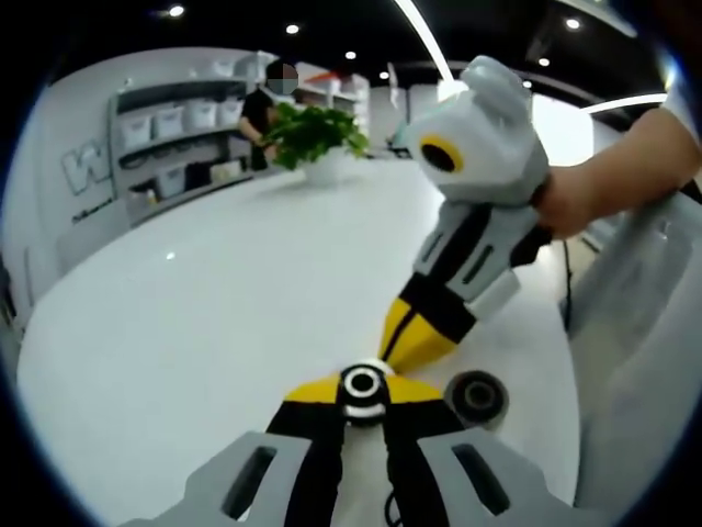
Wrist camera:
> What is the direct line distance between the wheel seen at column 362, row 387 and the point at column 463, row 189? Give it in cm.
about 13.2 cm
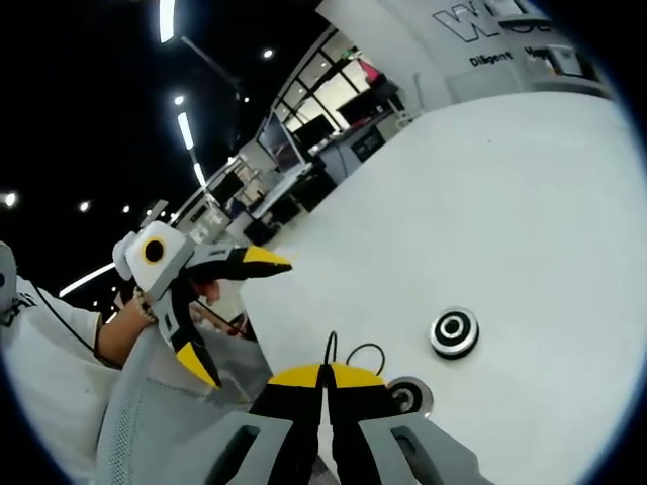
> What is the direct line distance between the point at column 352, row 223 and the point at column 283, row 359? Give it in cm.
about 28.3 cm
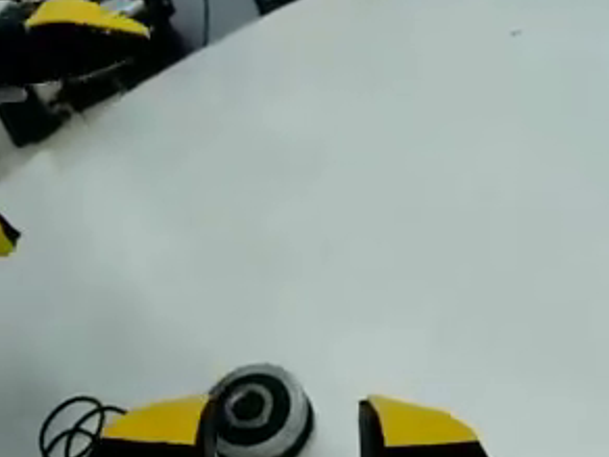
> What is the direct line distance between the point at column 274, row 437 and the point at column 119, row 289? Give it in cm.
about 15.9 cm
